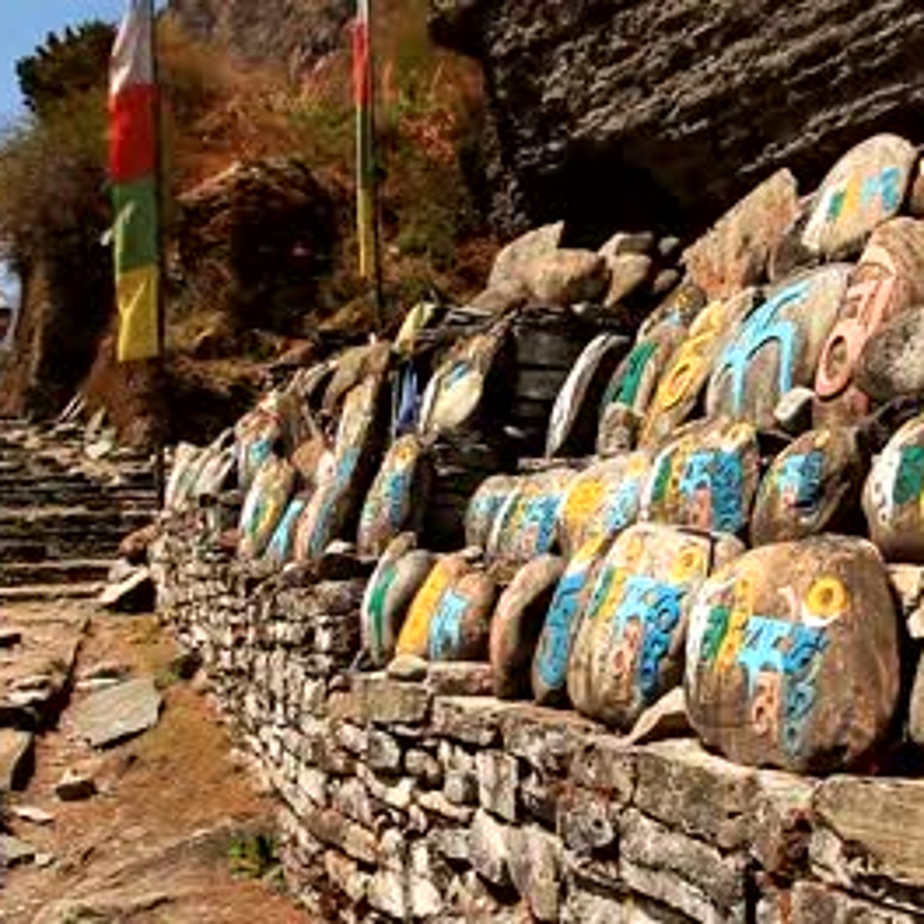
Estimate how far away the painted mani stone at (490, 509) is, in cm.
479.7
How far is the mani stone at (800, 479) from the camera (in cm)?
284.6
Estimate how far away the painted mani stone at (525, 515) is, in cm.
435.2
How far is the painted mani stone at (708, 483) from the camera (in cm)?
328.3
